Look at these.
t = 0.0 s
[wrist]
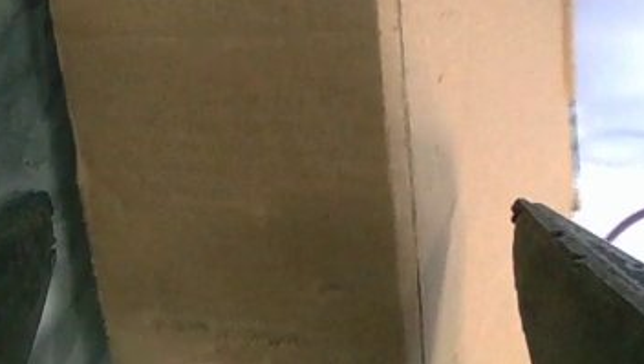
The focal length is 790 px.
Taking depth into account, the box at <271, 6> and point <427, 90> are 3 centimeters apart.
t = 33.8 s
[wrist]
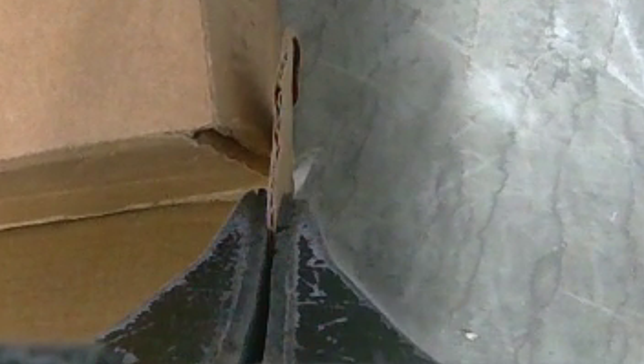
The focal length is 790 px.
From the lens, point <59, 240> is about 18 centimeters away.
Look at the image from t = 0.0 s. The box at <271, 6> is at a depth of 12 centimeters.
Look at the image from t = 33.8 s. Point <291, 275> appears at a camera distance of 10 centimeters.
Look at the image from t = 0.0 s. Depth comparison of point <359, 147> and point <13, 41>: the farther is point <13, 41>.
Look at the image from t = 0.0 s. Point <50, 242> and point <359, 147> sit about 7 centimeters from each other.
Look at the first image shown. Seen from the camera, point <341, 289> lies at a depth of 13 centimeters.
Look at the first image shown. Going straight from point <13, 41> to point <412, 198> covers 8 centimeters.
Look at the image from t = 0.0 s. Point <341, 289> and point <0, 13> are 8 centimeters apart.
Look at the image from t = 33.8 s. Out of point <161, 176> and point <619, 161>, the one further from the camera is point <619, 161>.
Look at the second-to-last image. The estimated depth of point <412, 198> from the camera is 12 centimeters.
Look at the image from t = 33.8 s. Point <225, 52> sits 13 centimeters from the camera.
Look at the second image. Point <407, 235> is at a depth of 17 centimeters.
